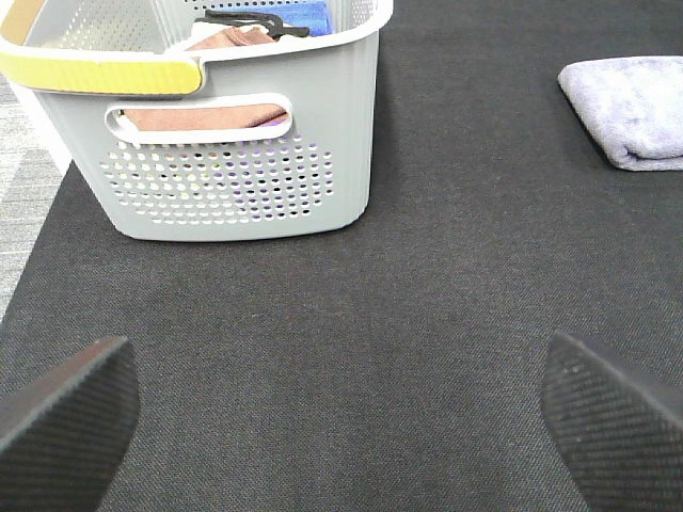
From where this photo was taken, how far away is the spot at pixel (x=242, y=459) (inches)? About 13.2 in.
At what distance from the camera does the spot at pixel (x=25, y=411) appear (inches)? About 3.2 in.
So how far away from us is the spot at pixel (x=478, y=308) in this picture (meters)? About 0.399 m.
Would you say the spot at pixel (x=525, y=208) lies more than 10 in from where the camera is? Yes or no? Yes.
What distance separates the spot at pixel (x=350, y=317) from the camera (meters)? About 0.397 m.
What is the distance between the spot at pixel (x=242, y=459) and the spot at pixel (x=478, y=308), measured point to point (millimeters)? About 198 mm.
